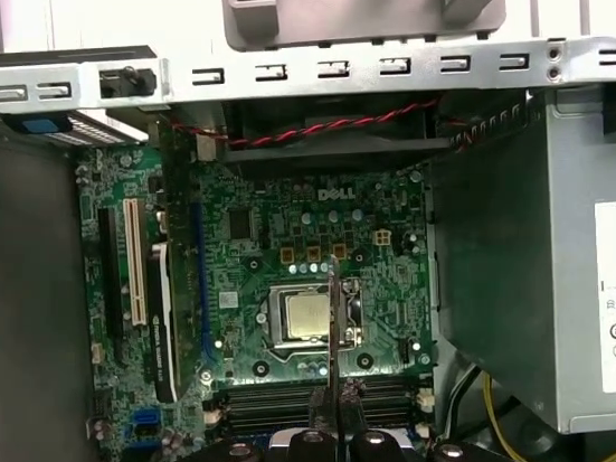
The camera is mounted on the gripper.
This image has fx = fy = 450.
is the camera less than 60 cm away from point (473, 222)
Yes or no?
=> yes
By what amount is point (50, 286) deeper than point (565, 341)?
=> 9.6 cm
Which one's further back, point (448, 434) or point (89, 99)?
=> point (448, 434)
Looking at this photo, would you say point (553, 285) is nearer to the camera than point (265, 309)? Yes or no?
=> yes
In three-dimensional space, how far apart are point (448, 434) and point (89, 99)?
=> 31.0 cm
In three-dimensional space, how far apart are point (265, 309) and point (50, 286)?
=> 13.8 cm
